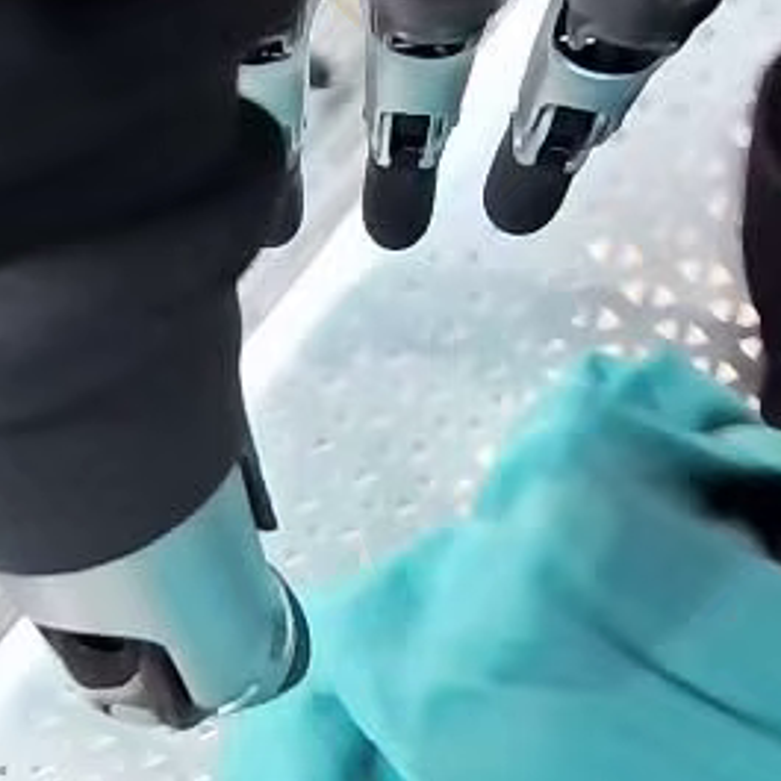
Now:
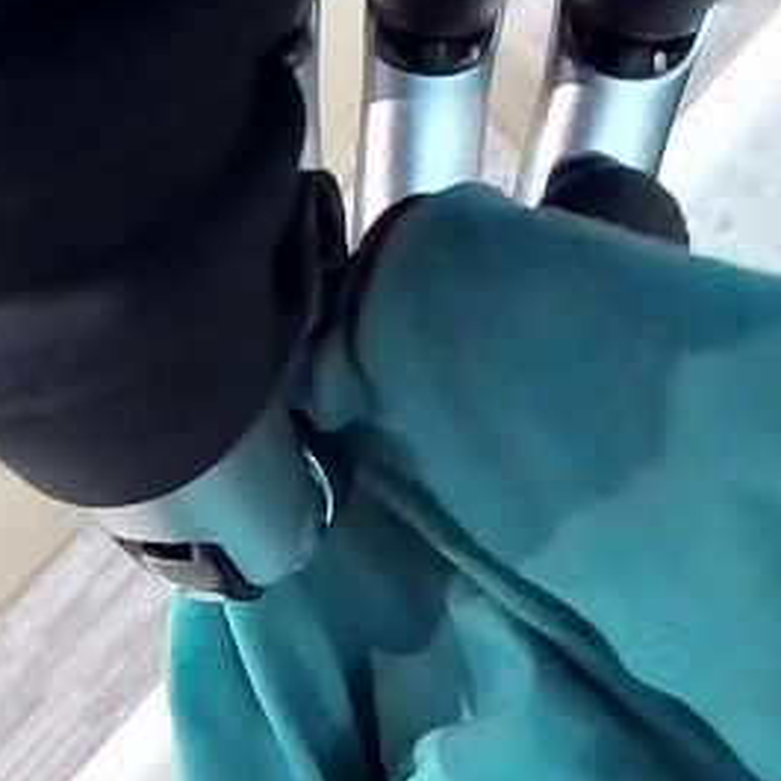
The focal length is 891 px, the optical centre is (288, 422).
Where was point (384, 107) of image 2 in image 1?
moved
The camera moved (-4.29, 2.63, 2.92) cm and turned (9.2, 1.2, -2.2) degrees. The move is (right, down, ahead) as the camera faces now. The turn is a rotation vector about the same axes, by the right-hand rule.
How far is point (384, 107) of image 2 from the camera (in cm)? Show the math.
Match in image 1: it moved, so can't triangulate
Depth by eye ≈ 11.4 cm
